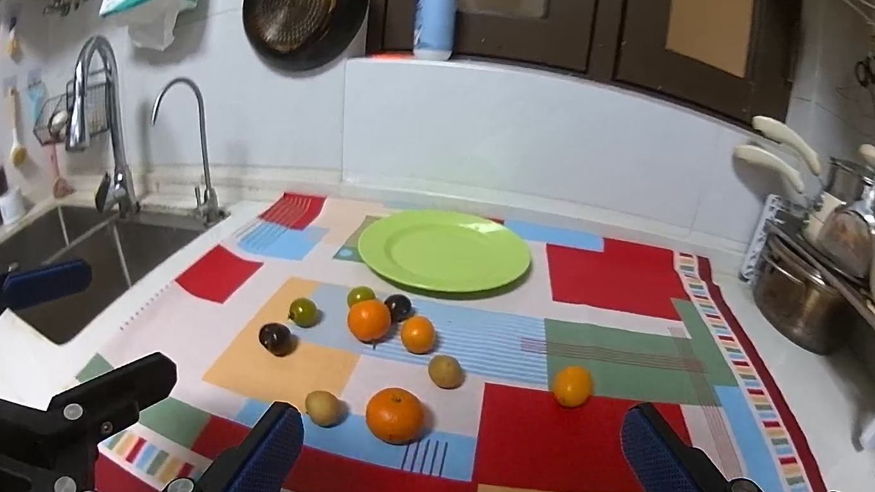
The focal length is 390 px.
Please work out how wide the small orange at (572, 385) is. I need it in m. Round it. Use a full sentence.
The small orange at (572, 385) measures 0.03 m across.
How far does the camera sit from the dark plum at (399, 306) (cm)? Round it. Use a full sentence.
From where the picture was taken, the dark plum at (399, 306) is about 38 cm away.
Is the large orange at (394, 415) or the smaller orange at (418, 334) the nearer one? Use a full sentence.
Measured from the camera, the closer of the large orange at (394, 415) and the smaller orange at (418, 334) is the large orange.
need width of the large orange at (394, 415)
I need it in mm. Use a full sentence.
The width across the large orange at (394, 415) works out to 44 mm.
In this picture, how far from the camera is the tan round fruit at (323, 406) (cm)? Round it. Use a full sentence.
Seen from the camera, the tan round fruit at (323, 406) lies at a depth of 26 cm.
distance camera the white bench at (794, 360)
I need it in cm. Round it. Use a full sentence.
The distance from the camera to the white bench at (794, 360) is 39 cm.
